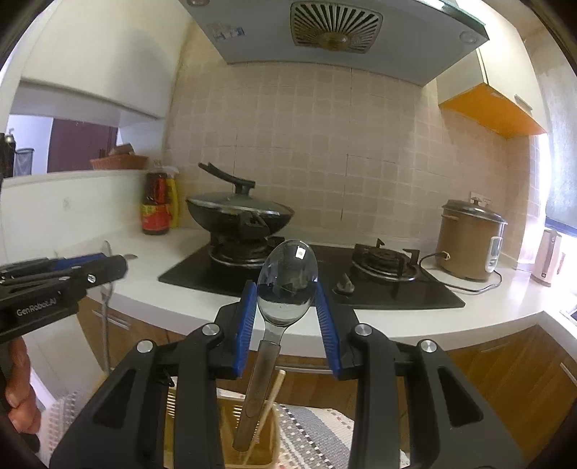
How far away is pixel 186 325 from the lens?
33.6 centimetres

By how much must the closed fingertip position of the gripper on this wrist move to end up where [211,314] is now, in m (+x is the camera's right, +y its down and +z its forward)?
(-0.131, 0.099, 0.218)

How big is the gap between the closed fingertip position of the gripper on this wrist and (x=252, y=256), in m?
0.466

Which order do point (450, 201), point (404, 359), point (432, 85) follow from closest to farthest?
point (404, 359) → point (450, 201) → point (432, 85)

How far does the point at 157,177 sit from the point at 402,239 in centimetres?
102.0

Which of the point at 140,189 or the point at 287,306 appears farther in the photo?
the point at 140,189

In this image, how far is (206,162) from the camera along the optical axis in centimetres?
85.6

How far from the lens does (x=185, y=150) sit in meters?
0.850

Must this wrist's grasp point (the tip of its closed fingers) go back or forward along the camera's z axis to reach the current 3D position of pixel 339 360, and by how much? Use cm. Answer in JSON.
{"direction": "back", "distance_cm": 6.1}

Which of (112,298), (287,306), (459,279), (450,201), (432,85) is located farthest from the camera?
(432,85)

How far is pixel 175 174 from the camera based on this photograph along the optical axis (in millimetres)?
869

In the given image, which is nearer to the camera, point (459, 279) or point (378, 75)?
point (459, 279)

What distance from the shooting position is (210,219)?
51.8 centimetres

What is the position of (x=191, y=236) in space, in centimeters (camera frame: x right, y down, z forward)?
(-36.6, 0.5, 79.3)

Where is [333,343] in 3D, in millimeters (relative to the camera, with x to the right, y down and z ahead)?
(18, 43, 79)

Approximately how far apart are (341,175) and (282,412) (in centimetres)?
79.2

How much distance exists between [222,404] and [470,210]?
0.776 meters

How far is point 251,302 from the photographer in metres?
0.105

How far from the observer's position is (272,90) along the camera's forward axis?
0.771 m

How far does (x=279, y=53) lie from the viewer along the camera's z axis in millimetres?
684

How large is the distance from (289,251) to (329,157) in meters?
0.776

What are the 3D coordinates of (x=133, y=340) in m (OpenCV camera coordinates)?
(-0.358, 0.247, 0.384)

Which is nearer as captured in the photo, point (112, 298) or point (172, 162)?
point (112, 298)

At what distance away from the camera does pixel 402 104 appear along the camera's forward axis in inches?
28.93

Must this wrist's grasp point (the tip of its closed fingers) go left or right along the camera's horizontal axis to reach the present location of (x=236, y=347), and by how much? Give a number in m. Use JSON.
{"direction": "left", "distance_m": 0.020}

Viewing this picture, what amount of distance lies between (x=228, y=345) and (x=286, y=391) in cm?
40.5

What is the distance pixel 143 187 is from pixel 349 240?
877 millimetres
